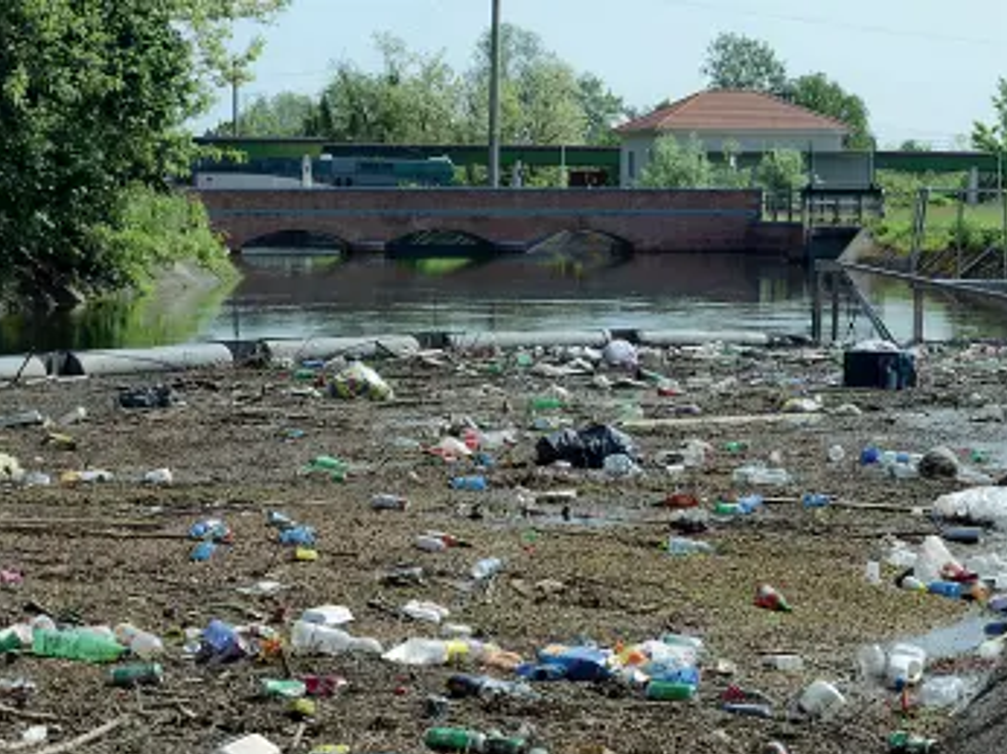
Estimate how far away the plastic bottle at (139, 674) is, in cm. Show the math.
Edge pixels: (109, 675), (163, 673)
Physical span ~ 18.5 cm
Apparent span = sqrt((163 - 109)**2 + (675 - 673)**2) = 54 px
Focal length ~ 2100 px
Depth = focal length * physical span / apparent span = 2100 * 18.5 / 54 = 719.4 cm
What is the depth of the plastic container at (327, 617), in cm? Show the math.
Edge pixels: (301, 613), (354, 618)
Physical span ~ 20.5 cm
Apparent span = sqrt((354 - 301)**2 + (618 - 613)**2) = 53 px
Depth = focal length * physical span / apparent span = 2100 * 20.5 / 53 = 812.3 cm
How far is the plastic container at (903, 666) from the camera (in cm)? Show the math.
Edge pixels: (901, 642), (901, 689)
Physical span ~ 16.7 cm
Apparent span = 689 - 642 = 47 px
Depth = focal length * physical span / apparent span = 2100 * 16.7 / 47 = 746.2 cm
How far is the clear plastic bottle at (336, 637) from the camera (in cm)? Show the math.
Edge pixels: (289, 639), (381, 645)
Physical span ~ 34.2 cm
Apparent span = sqrt((381 - 289)**2 + (645 - 639)**2) = 92 px
Depth = focal length * physical span / apparent span = 2100 * 34.2 / 92 = 780.7 cm
